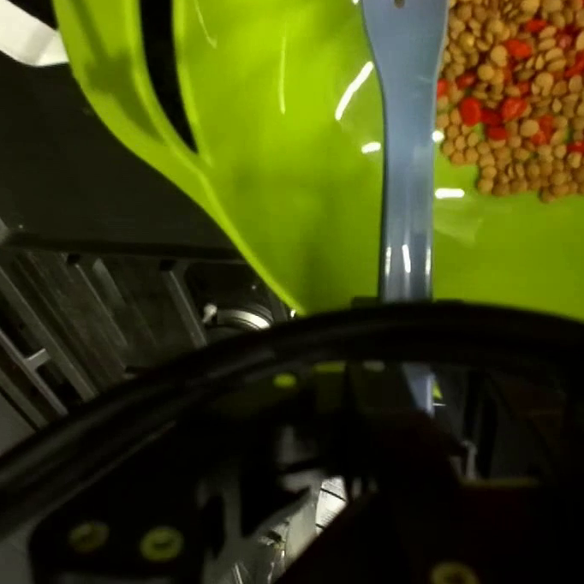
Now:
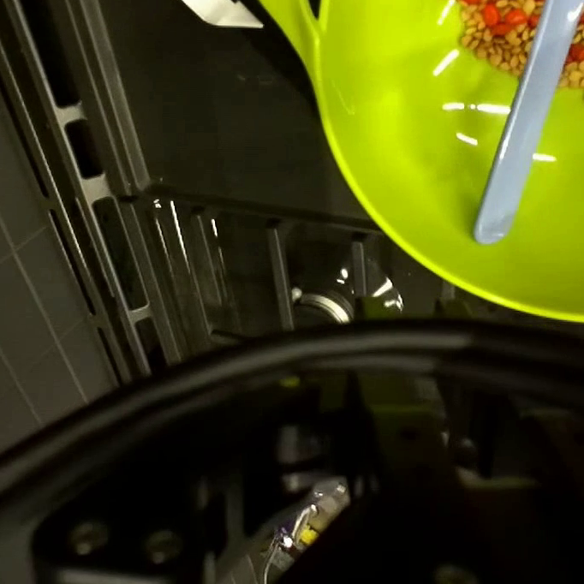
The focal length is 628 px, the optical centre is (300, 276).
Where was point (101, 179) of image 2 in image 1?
out of view
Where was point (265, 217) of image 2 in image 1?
[155, 259]
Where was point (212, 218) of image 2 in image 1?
[96, 263]
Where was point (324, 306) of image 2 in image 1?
[240, 320]
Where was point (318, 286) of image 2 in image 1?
[233, 301]
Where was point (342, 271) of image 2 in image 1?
[252, 285]
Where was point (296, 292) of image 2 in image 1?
[211, 309]
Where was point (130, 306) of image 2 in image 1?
[24, 354]
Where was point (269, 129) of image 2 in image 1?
[136, 166]
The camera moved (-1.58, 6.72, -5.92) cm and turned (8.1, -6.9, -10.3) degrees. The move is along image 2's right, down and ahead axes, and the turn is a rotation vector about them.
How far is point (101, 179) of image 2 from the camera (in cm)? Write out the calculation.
In image 1: out of view, so can't triangulate
Estimated depth ≈ 46.5 cm
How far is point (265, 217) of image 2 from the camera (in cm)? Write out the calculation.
In image 1: (155, 259)
Lens distortion: small
Corrected for the turn = (155, 259) rotated by (-8.1, 6.9, 10.3) degrees = (230, 329)
Parallax in y = 329 − 217 = 112 px
Pixels from centre = 329 − 276 = 53 px
Depth = (focal length × move down − pixels from centre × move ahead) ÷ parallax = (628 × 6.72 − 53 × (-5.92)) ÷ 112 = (4220.16 − (-313.76)) ÷ 112 = 4533.92 ÷ 112 = 40.5 cm
